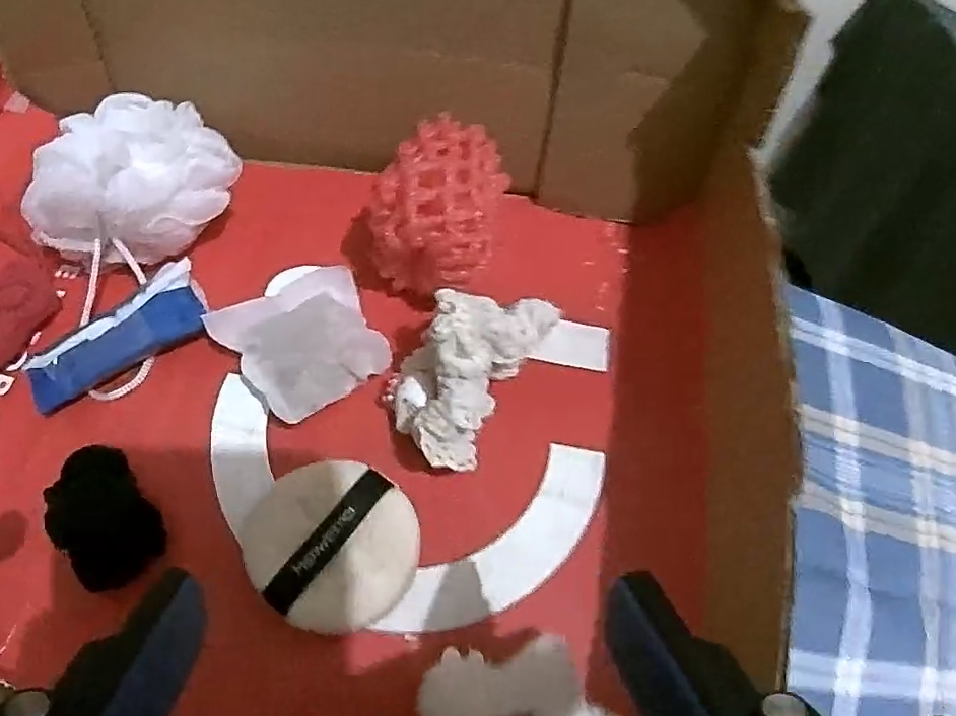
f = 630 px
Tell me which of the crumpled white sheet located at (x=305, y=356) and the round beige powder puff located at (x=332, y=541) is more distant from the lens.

the crumpled white sheet

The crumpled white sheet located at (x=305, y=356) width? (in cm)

5.0cm

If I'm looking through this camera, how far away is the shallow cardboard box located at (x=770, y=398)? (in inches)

5.7in

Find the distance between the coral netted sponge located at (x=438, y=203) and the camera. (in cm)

19.8cm

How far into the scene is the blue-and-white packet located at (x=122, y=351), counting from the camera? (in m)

0.215m

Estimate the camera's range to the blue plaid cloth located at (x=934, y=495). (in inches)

7.9in

